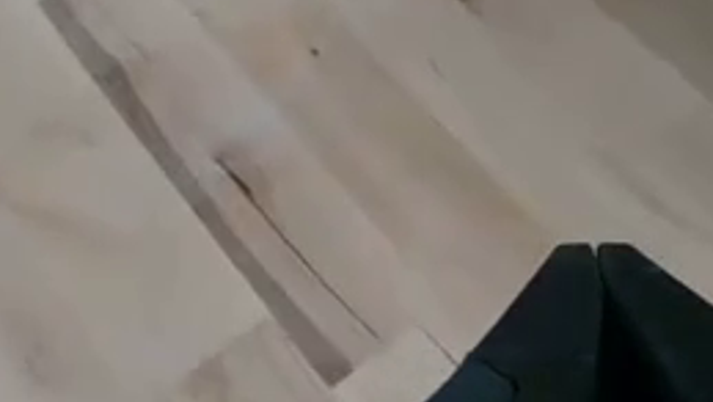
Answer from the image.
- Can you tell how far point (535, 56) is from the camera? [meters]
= 0.336
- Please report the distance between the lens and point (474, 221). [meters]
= 0.302
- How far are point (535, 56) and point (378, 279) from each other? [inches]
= 4.3
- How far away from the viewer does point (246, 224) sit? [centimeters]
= 30.7
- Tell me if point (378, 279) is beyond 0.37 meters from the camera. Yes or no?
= no
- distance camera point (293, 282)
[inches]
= 11.6
